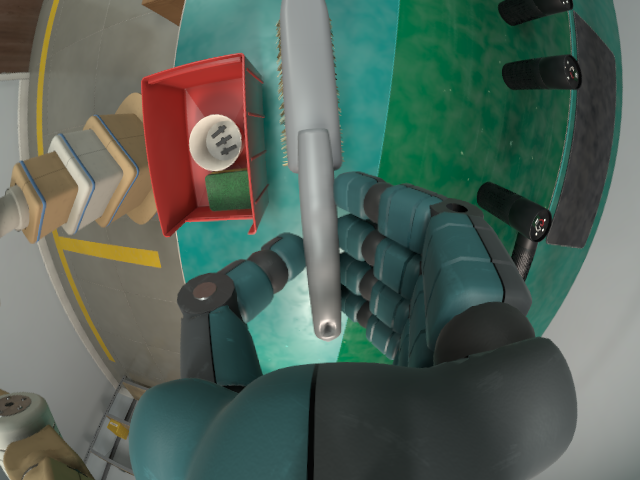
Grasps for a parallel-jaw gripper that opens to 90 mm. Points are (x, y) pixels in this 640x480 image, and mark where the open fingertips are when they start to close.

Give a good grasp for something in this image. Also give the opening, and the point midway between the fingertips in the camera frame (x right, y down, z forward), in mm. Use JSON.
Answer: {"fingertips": [[548, 49], [559, 95]], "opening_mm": 79, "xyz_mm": [376, -268, 205]}

